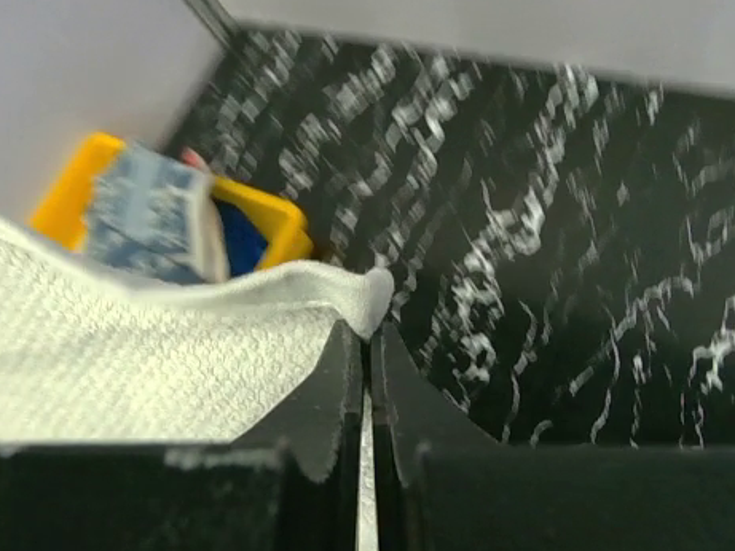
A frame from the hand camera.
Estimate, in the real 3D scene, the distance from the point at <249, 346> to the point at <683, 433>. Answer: 17.4 inches.
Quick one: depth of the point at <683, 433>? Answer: 19.2 inches.
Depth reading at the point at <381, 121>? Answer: 28.5 inches.
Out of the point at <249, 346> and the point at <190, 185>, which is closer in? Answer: The point at <249, 346>.
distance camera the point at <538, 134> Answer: 25.2 inches.
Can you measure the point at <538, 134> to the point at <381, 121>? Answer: 7.2 inches.
